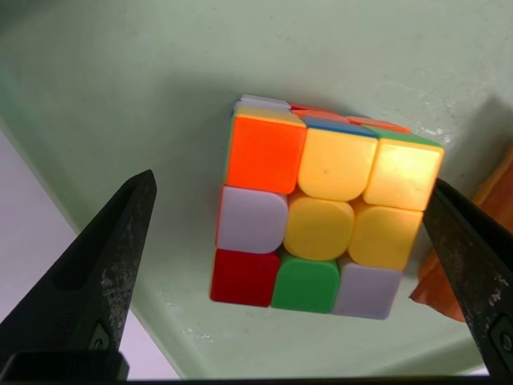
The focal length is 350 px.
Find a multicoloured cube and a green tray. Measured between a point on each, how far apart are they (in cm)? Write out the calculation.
Multicoloured cube: pixel (331, 172), depth ≈ 8.9 cm
Green tray: pixel (107, 79), depth ≈ 13.4 cm
Gap across the image ≈ 8.7 cm
Depth gap = 13.4 - 8.9 = 4.5 cm
Distance = √(gap across the image² + depth gap²) = √(8.7² + 4.5²) = 9.8 cm
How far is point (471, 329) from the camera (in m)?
0.09
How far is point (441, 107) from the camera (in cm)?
13.9
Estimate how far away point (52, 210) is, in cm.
15.2
